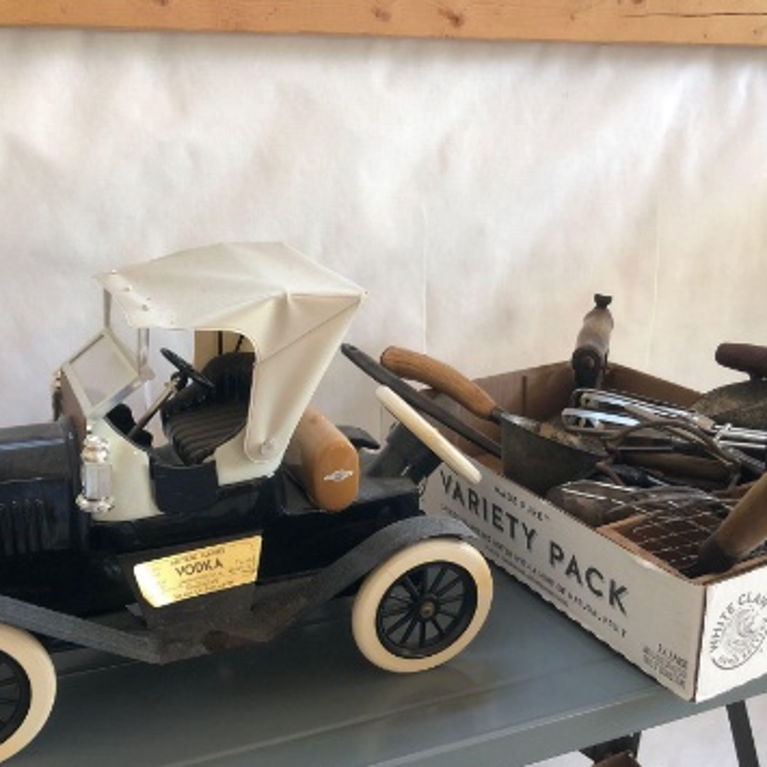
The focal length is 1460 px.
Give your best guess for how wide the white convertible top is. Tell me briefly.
The white convertible top: about 145 mm.
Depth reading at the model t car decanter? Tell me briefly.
The model t car decanter sits about 990 mm away.
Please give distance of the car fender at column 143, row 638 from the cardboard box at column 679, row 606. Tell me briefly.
About 370 mm.
